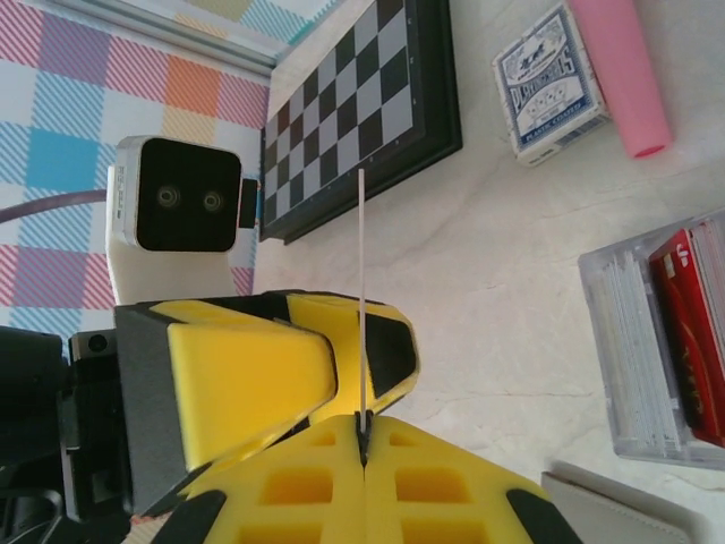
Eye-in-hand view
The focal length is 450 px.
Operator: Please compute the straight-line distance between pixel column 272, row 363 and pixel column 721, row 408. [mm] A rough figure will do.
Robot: About 181 millimetres
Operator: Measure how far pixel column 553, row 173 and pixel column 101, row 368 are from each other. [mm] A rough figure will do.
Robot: About 291 millimetres
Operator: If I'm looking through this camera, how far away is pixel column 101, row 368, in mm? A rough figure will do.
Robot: About 153 millimetres
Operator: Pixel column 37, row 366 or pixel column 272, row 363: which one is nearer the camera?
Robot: Pixel column 272, row 363
